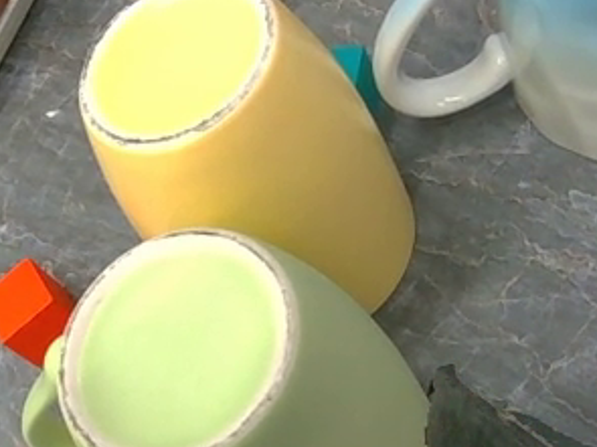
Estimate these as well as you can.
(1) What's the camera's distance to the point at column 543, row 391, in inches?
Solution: 10.2
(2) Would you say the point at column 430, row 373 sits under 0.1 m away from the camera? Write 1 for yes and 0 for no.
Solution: 0
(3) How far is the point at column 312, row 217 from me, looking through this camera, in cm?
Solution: 24.0
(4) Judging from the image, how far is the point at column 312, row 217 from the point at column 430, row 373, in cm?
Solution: 6.7
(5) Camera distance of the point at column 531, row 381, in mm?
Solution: 260
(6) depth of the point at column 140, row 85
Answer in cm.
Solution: 22.5
